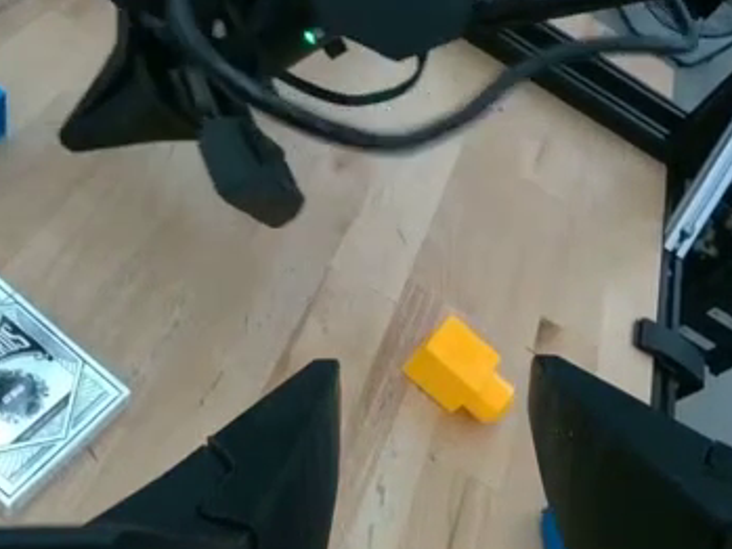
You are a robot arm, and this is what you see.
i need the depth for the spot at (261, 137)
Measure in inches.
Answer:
11.0 in.
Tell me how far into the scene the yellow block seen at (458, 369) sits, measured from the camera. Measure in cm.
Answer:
36.5 cm.
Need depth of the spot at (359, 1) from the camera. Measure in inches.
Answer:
8.9 in.
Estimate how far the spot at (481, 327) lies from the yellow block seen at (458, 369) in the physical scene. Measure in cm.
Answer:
6.8 cm.
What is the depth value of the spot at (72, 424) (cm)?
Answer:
28.4 cm.
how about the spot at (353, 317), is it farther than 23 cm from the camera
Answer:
Yes.
